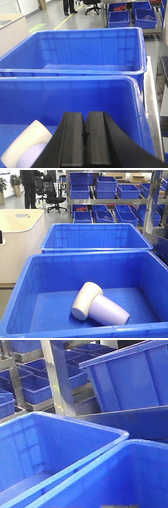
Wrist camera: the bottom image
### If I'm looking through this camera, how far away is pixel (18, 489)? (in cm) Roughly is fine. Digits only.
83

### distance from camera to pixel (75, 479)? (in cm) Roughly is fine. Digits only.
53

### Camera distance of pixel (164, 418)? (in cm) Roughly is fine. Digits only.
66

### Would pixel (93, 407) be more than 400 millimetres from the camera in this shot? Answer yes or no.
Yes.

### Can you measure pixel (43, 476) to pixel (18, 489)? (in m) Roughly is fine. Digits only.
0.07

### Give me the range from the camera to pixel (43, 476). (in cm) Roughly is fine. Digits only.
86

